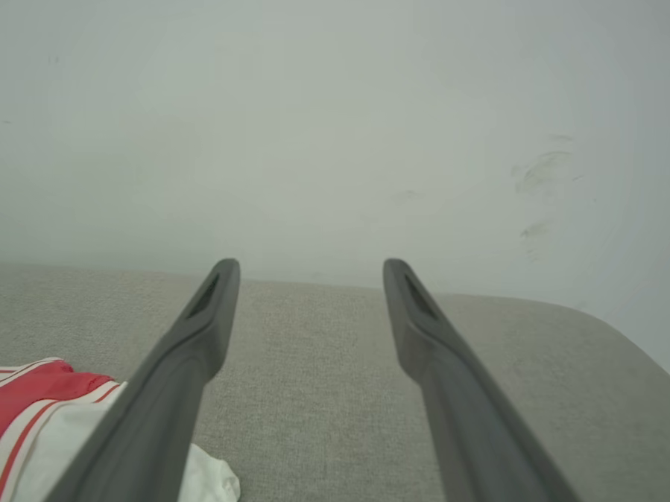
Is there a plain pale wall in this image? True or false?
true

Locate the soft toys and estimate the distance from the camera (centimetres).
not visible

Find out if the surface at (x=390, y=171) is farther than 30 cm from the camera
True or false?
true

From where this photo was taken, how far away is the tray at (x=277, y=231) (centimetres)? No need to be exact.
not in view

